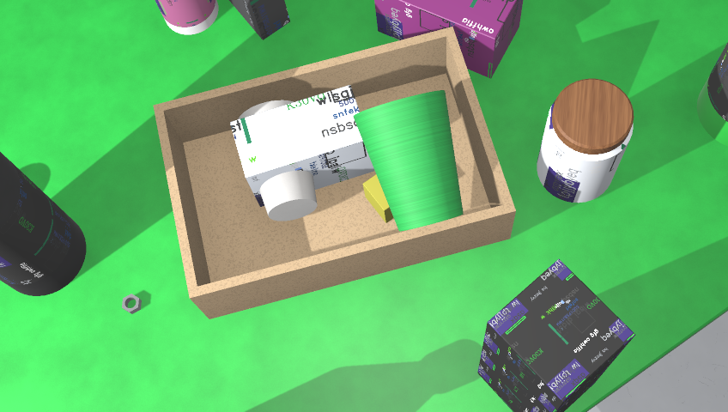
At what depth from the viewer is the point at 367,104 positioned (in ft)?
3.106

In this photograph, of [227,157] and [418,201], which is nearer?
[418,201]

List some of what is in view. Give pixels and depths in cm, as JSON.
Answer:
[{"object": "nut", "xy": [128, 299], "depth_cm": 88.7}, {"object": "box", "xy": [550, 343], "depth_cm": 65.3}]

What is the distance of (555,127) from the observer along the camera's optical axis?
793mm

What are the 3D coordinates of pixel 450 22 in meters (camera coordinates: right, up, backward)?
(0.084, 0.179, -0.892)

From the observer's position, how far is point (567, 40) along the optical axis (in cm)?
95.9

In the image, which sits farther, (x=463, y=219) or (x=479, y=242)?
(x=479, y=242)

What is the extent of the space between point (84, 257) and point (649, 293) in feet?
1.800

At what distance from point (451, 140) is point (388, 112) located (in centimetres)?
6.6

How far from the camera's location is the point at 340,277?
86.2cm

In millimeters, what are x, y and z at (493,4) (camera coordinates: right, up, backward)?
(126, 196, -891)

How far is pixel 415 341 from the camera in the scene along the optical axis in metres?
0.855

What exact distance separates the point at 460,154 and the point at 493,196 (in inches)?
2.94

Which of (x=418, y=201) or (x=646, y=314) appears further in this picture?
(x=646, y=314)

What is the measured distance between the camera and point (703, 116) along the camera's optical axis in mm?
902

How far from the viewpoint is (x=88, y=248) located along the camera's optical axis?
915 mm

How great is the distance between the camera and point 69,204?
3.066ft

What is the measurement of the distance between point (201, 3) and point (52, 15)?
7.37 inches
